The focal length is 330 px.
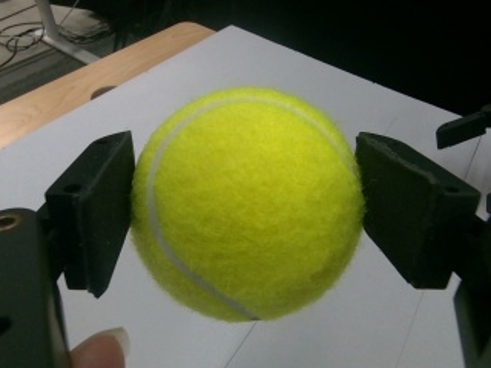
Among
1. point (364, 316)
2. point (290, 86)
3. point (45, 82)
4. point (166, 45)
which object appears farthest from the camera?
point (45, 82)

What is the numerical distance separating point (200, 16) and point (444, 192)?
1590 millimetres

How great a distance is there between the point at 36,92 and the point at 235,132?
44.4 centimetres

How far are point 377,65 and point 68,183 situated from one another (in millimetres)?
1118

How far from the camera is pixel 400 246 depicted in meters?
0.09

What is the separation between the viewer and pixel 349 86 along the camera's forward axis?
468 millimetres

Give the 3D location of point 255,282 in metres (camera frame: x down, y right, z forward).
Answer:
(0.026, 0.002, 0.088)

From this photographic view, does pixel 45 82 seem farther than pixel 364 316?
Yes

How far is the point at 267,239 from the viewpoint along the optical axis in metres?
0.09

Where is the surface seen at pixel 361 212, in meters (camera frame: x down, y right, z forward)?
(0.008, 0.034, 0.102)

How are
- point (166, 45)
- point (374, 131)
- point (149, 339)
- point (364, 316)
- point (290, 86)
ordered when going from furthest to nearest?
point (166, 45) > point (290, 86) > point (374, 131) > point (364, 316) > point (149, 339)

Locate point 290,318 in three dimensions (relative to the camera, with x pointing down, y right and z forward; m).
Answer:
(0.098, 0.033, 0.245)

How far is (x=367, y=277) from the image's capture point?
0.907 ft

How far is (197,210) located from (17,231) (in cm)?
4.0

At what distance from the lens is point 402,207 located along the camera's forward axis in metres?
0.09

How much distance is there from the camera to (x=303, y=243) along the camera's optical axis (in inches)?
3.45

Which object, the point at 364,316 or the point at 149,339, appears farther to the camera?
the point at 364,316

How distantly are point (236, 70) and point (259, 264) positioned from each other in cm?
42.1

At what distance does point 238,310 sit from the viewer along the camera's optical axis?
0.302 ft

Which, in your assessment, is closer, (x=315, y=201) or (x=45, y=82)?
(x=315, y=201)

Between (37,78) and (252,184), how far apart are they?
182.7cm

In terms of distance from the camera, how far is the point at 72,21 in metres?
1.93

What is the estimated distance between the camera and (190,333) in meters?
0.23
